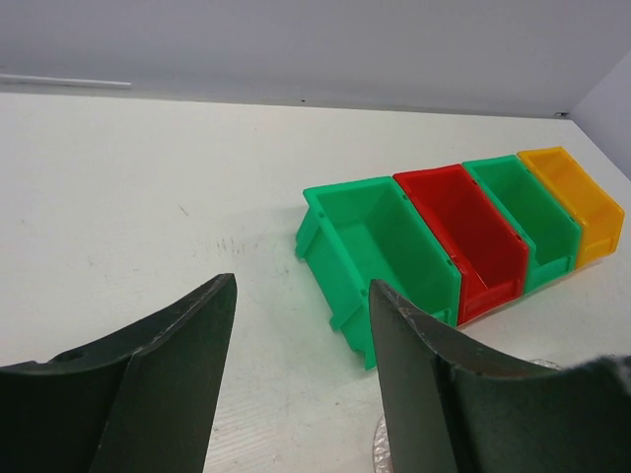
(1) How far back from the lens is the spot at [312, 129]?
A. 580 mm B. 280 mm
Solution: A. 580 mm
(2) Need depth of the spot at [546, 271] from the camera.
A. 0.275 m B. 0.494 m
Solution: B. 0.494 m
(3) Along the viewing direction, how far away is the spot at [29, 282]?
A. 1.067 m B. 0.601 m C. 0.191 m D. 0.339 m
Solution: D. 0.339 m
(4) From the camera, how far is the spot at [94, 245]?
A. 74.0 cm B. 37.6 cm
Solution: B. 37.6 cm
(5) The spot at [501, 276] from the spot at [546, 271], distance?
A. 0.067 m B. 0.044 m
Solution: A. 0.067 m
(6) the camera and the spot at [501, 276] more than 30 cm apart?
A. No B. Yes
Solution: B. Yes
